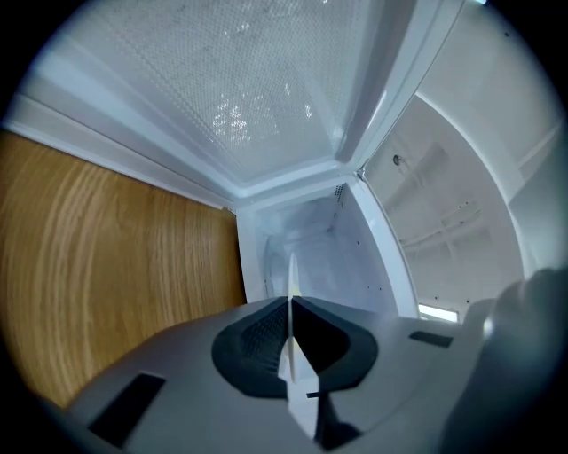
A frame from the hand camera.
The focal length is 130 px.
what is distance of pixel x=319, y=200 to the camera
The camera is 10.9 in from pixel x=319, y=200.
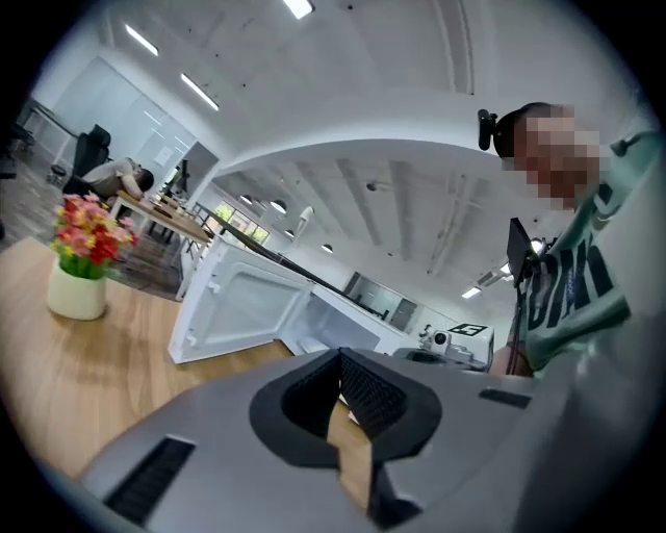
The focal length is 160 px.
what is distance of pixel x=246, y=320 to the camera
The camera is 13.3 in from pixel x=246, y=320.
